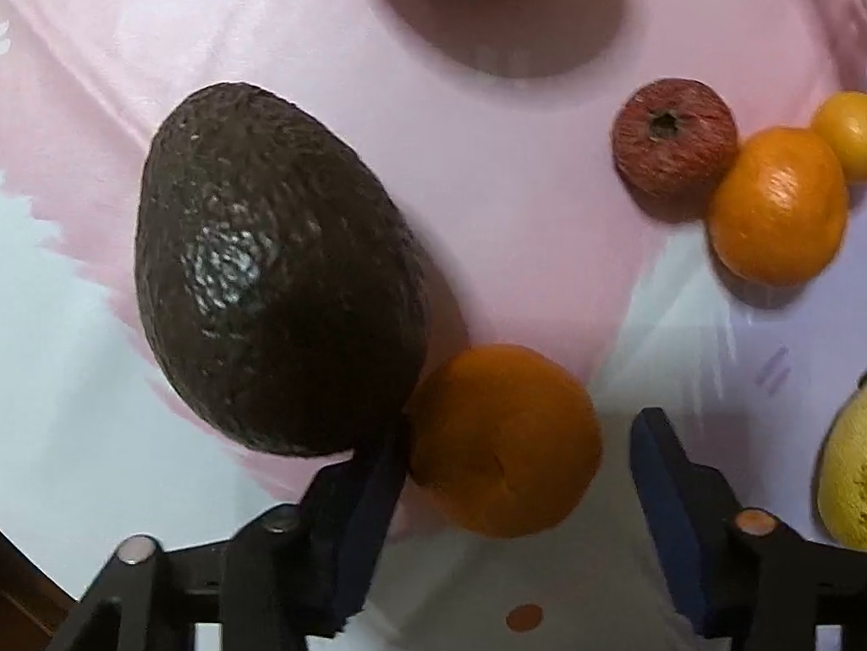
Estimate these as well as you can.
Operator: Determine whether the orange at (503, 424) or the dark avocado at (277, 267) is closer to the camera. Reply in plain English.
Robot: Of the dark avocado at (277, 267) and the orange at (503, 424), the one nearer the lens is the dark avocado.
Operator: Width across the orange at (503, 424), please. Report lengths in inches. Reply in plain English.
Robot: Width-wise, the orange at (503, 424) comes in at 1.6 in.
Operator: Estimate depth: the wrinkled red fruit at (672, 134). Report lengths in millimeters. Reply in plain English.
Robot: The camera sees the wrinkled red fruit at (672, 134) at a depth of 119 mm.
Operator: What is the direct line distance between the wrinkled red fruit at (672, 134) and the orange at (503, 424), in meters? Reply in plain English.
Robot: Between the wrinkled red fruit at (672, 134) and the orange at (503, 424), the distance is 0.078 m.
